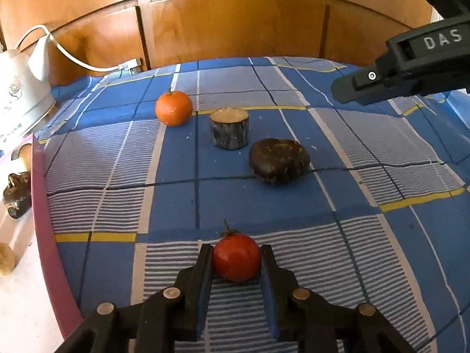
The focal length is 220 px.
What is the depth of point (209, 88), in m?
0.280
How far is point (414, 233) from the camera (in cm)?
12.8
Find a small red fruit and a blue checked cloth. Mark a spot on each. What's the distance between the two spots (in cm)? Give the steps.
Small red fruit: pixel (236, 258), depth ≈ 10.2 cm
Blue checked cloth: pixel (361, 266), depth ≈ 11.6 cm
Offset in the image plane ≈ 8.0 cm
Depth offset = 11.6 − 10.2 = 1.4 cm
Distance = √(offset in the image plane² + depth offset²) = √(8.0² + 1.4²) = 8.1 cm
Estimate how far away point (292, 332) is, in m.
0.063
